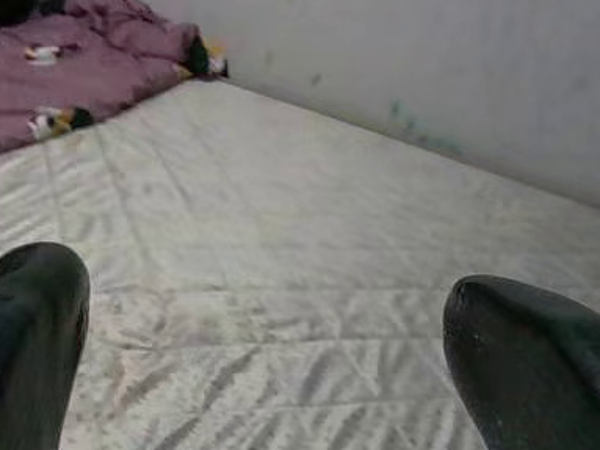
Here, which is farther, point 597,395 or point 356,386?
point 356,386

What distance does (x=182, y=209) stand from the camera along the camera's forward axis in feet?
3.045

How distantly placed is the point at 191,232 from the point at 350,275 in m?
0.225

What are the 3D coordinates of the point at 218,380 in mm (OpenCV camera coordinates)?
(-84, 158, 637)

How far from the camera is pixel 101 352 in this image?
632 mm

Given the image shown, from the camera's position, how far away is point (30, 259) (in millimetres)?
89

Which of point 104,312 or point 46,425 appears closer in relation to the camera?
point 46,425

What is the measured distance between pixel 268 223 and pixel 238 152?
25.5 cm

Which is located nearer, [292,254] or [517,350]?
[517,350]

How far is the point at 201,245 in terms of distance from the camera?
0.857 meters

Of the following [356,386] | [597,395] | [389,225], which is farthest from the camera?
[389,225]

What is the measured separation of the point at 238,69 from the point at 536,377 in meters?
1.497

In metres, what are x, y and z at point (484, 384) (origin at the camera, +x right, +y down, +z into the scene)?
(0.026, 0.023, 0.094)

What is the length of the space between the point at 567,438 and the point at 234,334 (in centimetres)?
64.9

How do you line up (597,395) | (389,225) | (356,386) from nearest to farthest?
(597,395), (356,386), (389,225)

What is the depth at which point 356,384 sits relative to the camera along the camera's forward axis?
68.5 centimetres

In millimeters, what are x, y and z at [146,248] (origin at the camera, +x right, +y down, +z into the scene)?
(-202, 31, 818)

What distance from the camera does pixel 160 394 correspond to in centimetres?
60.3

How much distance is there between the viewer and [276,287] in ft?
2.647

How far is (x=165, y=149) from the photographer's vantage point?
1.101m

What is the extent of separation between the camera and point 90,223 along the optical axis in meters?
0.842

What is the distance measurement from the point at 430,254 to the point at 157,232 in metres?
0.407

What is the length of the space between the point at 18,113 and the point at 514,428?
1.096 meters
